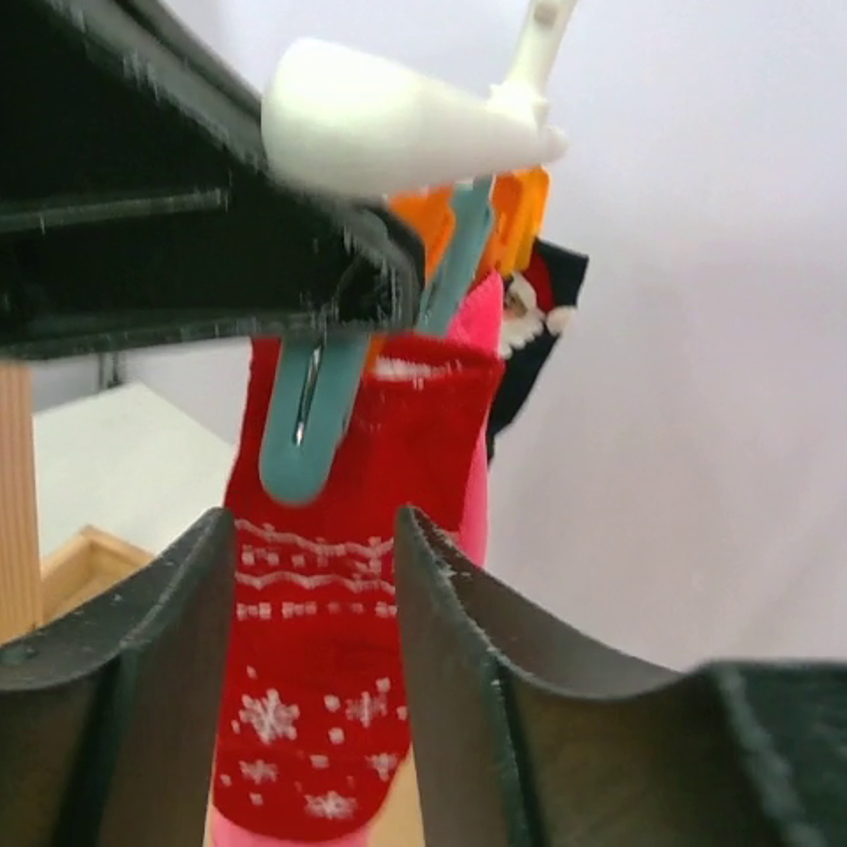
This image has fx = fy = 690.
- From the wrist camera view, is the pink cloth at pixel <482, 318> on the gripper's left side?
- no
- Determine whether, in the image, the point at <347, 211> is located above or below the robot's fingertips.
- above
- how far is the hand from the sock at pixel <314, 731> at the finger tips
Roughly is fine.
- 14 cm
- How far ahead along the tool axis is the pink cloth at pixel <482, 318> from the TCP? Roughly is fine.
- 15 cm
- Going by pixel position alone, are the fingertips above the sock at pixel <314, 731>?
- yes
